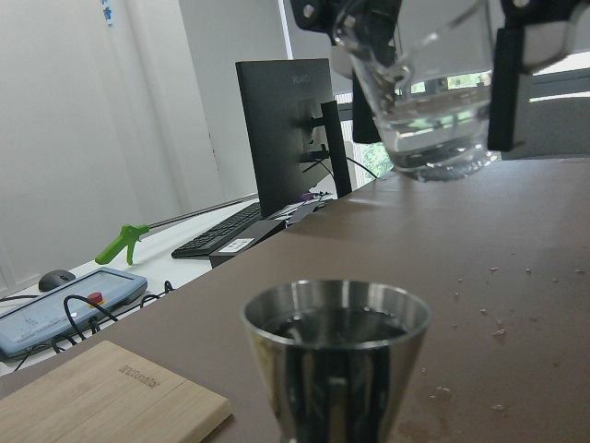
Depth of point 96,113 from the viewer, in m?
approx. 2.52 meters
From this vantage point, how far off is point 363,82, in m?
approx. 0.12 meters
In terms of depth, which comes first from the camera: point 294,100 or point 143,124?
point 294,100
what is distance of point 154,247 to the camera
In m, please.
approx. 1.29 meters
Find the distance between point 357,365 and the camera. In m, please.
approx. 0.19 meters
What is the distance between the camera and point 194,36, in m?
approx. 2.20 meters
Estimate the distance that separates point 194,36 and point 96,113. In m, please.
approx. 0.79 meters
